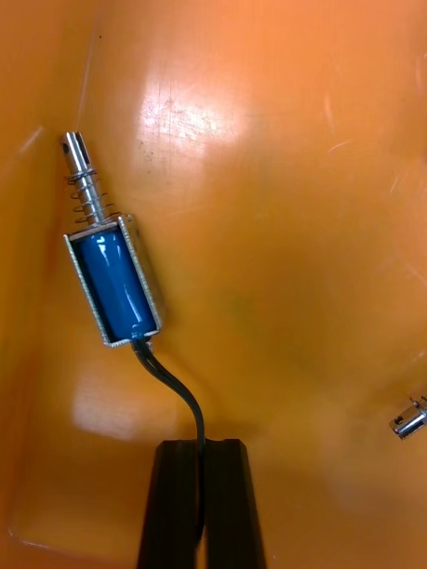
Operator: Find the distance between the surface at x=103, y=355 and the surface at x=223, y=270. Measure in centimetres.
Robot: roughly 4.3 cm
Operator: Depth of the surface at x=414, y=152 from the viewer? Measure in centimetres.
Robot: roughly 9.3 cm
Operator: Along the viewing direction, how far away is the surface at x=151, y=229? Measure in centimetres.
Robot: roughly 9.7 cm
Operator: Tell me the distance between the surface at x=120, y=177 and the surface at x=414, y=152. Measure in centimetres.
Robot: roughly 7.5 cm
Operator: What's the range from the camera to the surface at x=223, y=270? Measure in centimetres.
Robot: roughly 10.0 cm
Operator: The surface at x=312, y=487 to the surface at x=151, y=229, how far? Measure in centimetres.
Robot: roughly 9.5 cm
Operator: Of the surface at x=120, y=177 and the surface at x=312, y=487, which sits deeper in the scene?
Robot: the surface at x=312, y=487
Operator: how far away is the surface at x=245, y=377 from the camera in this shot
Measure in centimetres.
Robot: roughly 10.8 cm
